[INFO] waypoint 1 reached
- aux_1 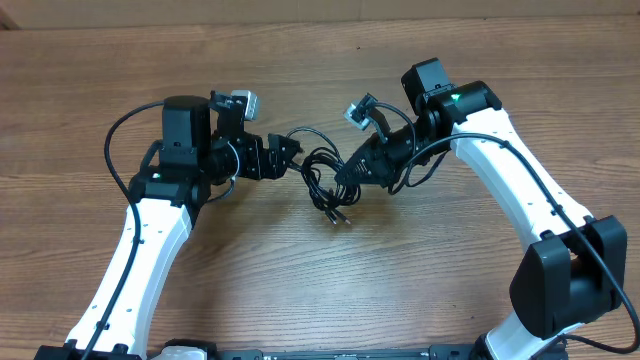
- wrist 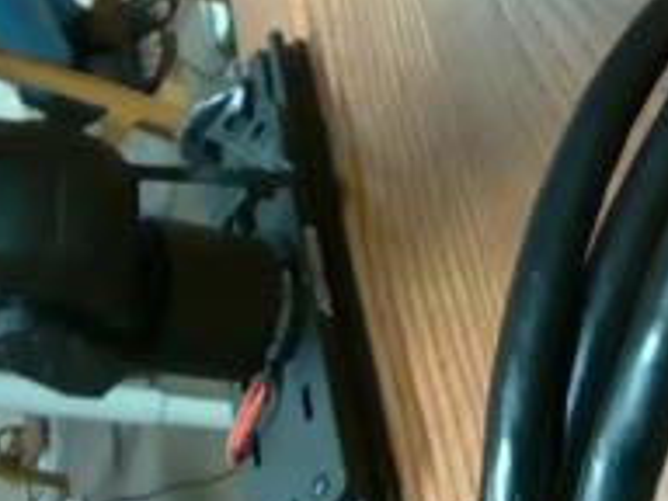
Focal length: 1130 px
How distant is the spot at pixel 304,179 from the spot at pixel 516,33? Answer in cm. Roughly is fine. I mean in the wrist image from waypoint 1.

Somewhere around 13 cm.

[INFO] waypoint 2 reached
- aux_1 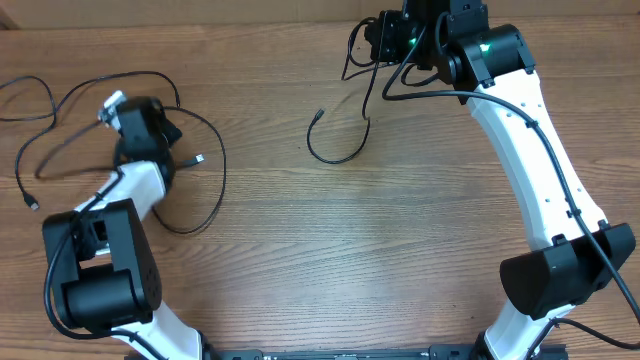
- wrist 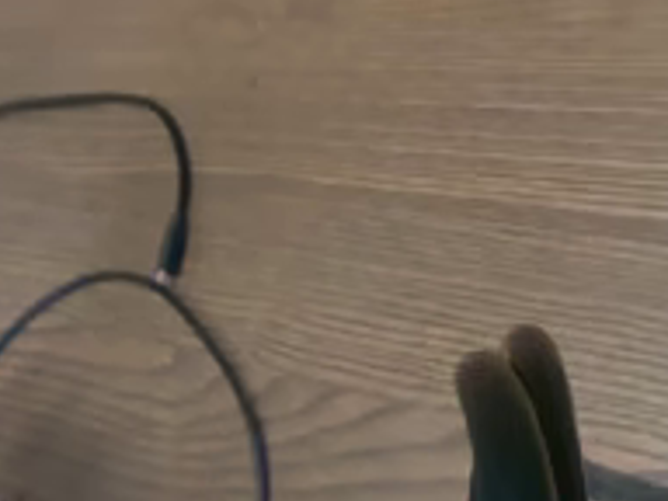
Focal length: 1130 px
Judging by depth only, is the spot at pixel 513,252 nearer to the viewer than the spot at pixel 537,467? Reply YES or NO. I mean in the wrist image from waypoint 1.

NO.

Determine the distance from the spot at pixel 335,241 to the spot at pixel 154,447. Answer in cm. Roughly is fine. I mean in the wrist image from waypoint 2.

My estimate is 13 cm.

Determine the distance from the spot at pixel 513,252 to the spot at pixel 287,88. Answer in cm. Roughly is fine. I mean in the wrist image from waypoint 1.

About 19 cm.

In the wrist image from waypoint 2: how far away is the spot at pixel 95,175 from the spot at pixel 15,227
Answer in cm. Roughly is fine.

Just about 6 cm.

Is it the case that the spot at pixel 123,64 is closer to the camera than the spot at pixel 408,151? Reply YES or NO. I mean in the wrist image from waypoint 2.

NO.

